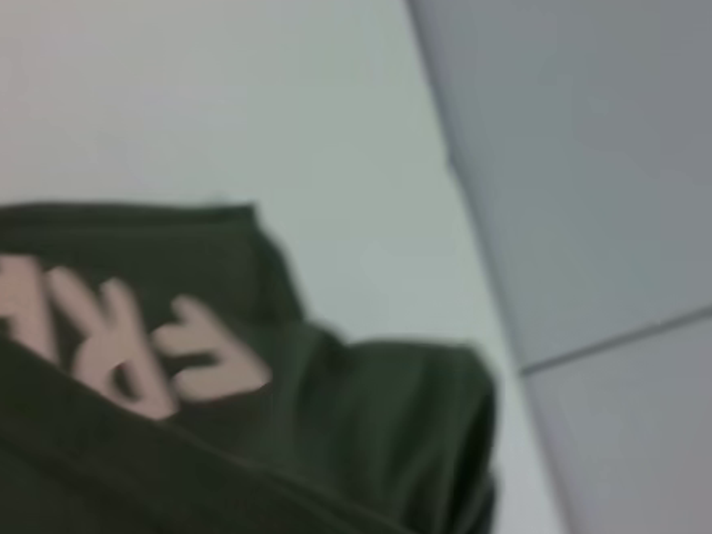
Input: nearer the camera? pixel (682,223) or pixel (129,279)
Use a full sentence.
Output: Weighing pixel (682,223) against pixel (129,279) for camera distance, the nearer is pixel (129,279).
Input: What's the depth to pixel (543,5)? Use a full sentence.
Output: The camera sees pixel (543,5) at a depth of 0.837 m.
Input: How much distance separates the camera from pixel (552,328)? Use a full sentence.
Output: The image puts pixel (552,328) at a depth of 0.809 m.
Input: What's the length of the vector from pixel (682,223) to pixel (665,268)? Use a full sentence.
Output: The straight-line distance between pixel (682,223) and pixel (665,268) is 0.037 m.
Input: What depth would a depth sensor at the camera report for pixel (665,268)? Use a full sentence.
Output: From the viewpoint of this photo, pixel (665,268) is 0.777 m away.
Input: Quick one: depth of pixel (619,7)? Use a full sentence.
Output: Pixel (619,7) lies at roughly 0.809 m from the camera.
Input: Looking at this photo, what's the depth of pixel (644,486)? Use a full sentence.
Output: The camera sees pixel (644,486) at a depth of 0.771 m.
